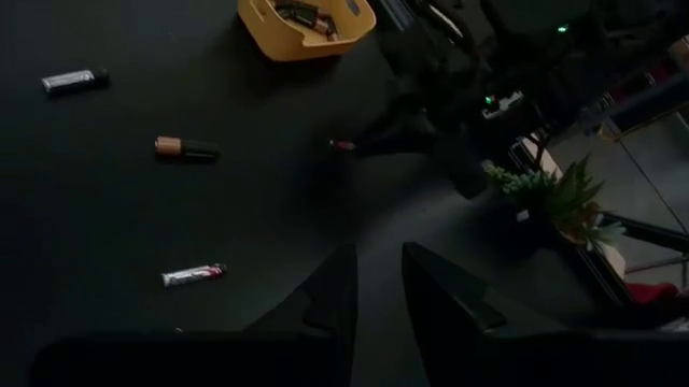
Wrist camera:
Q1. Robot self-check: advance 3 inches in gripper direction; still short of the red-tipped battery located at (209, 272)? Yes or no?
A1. Yes.

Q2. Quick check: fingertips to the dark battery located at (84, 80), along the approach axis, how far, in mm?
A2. 184 millimeters.

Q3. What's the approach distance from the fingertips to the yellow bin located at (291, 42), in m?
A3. 0.30 meters.

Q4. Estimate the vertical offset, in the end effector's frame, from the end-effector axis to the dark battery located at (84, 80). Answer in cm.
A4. Up by 5 centimeters.

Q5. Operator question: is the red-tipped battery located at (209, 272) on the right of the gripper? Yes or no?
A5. No.

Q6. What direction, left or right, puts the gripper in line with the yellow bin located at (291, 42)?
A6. Left.

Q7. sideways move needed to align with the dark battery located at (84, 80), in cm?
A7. Left by 21 centimeters.

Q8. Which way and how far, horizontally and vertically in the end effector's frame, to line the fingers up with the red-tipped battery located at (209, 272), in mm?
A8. Left by 113 millimeters and down by 87 millimeters.

